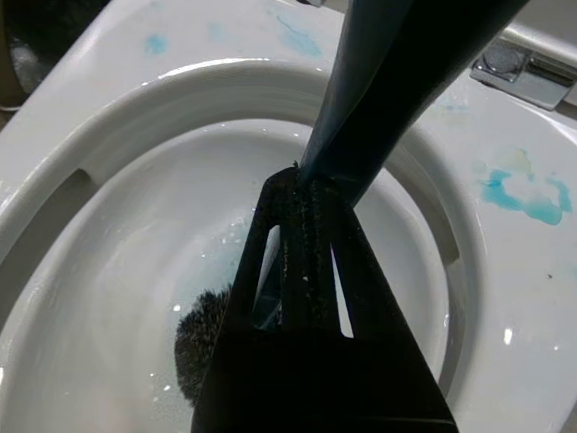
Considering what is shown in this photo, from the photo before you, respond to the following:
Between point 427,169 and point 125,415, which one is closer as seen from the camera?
point 427,169

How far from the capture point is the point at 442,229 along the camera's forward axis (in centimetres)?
35.0

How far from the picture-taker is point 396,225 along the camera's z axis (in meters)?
0.385

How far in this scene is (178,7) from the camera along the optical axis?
0.355 m

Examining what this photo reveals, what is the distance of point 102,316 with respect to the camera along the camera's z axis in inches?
15.45

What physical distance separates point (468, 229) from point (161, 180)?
0.237m

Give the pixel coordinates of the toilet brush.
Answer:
(410, 26)

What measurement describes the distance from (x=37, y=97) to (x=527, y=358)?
34.5 cm

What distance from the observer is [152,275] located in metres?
0.420

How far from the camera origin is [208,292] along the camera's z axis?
0.448 meters

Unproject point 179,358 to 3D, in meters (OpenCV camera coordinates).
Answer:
(-0.094, 0.122, 0.416)

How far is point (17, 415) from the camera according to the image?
1.078 ft

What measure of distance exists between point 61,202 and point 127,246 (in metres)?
0.081

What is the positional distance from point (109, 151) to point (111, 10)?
0.107m

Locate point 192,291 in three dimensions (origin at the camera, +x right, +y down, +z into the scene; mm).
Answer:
(-88, 68, 440)

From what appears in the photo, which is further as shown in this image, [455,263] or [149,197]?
[149,197]

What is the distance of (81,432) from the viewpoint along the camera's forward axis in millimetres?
361
